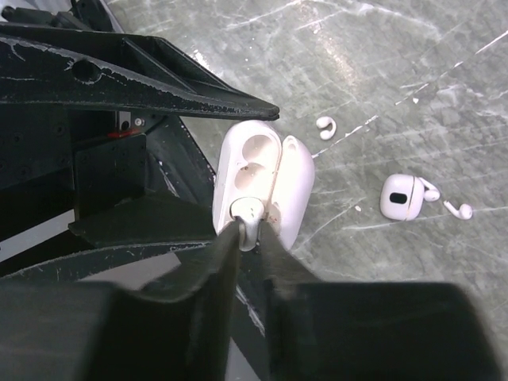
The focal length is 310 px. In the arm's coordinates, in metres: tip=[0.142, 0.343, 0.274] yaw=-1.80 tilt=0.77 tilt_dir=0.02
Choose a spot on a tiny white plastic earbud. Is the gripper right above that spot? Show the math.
Tiny white plastic earbud: at (431, 194)
Going straight down, the gripper lands at: (249, 226)
Offset right in the image: about 0.148 m
Offset up in the image: about -0.017 m (measured in the arm's xy plane; from this camera angle, the point appears above the landing spot)
Image right, in the arm's axes = (cos(yaw), sin(yaw)) = (cos(-1.80), sin(-1.80)) = (-0.227, -0.974)
Image up, in the arm's axes = (-sin(yaw), cos(yaw)) = (0.974, -0.227)
Move = offset right * image right + offset up * image up = 0.148 * (-0.227, -0.974) + (-0.017) * (0.974, -0.227) = (-0.050, -0.140) m
New position = tip + move = (0.142, 0.343) + (-0.050, -0.140) = (0.092, 0.203) m
Length of the move = sqrt((-0.050)^2 + (-0.140)^2) = 0.149 m
Lined up (within 0.02 m)? 0.149 >= 0.02, so no
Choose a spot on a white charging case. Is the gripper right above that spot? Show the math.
White charging case: at (402, 190)
Going straight down, the gripper lands at: (249, 226)
Offset right in the image: about 0.114 m
Offset up in the image: about -0.011 m (measured in the arm's xy plane; from this camera angle, the point appears above the landing spot)
Image right, in the arm's axes = (cos(yaw), sin(yaw)) = (cos(-1.80), sin(-1.80)) = (-0.227, -0.974)
Image up, in the arm's axes = (-sin(yaw), cos(yaw)) = (0.974, -0.227)
Move = offset right * image right + offset up * image up = 0.114 * (-0.227, -0.974) + (-0.011) * (0.974, -0.227) = (-0.037, -0.109) m
New position = tip + move = (0.142, 0.343) + (-0.037, -0.109) = (0.105, 0.234) m
Length of the move = sqrt((-0.037)^2 + (-0.109)^2) = 0.115 m
Lined up (within 0.02 m)? 0.115 >= 0.02, so no
